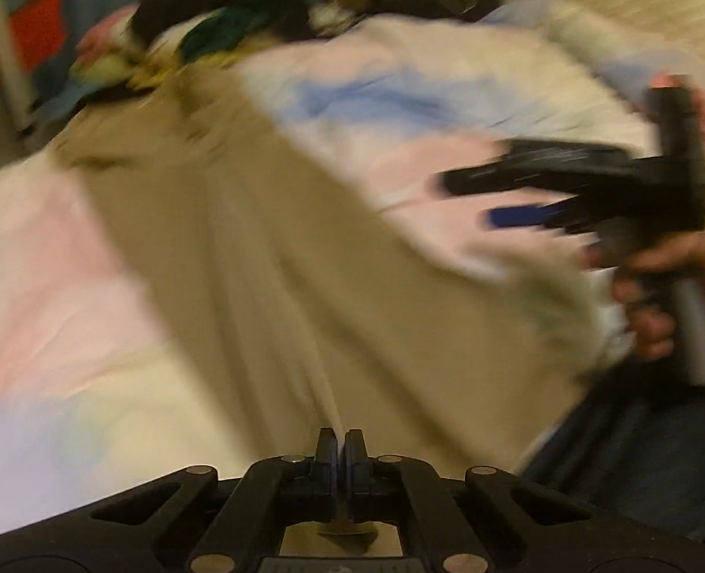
Query: hey which is further back, the pastel duvet at 19,292 or point 585,534
Result: The pastel duvet at 19,292.
Query: How much distance separates the camera from point 415,305?
Result: ~0.324 meters.
Query: How far from the camera would you say point 416,337 is?
Result: ~0.304 meters.
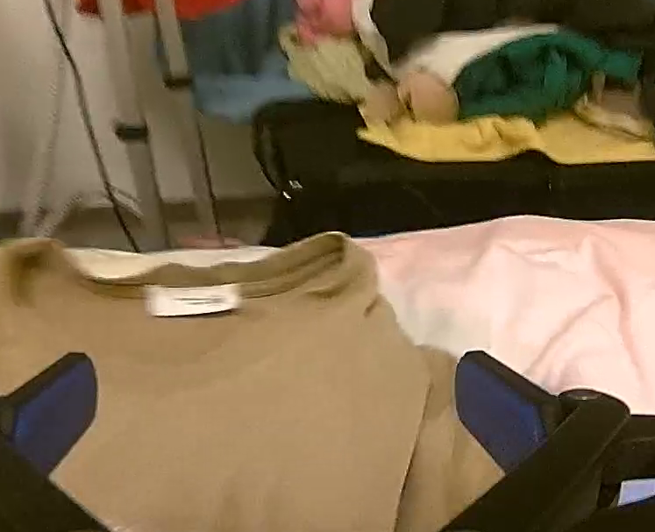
Query: hey which is further back, point 225,149 or point 595,48
Result: Point 225,149.
Query: How much distance separates the camera from point 433,499?
Result: ~0.263 meters.
Query: How far from the camera would you say point 599,34 is?
Result: ~0.838 meters.
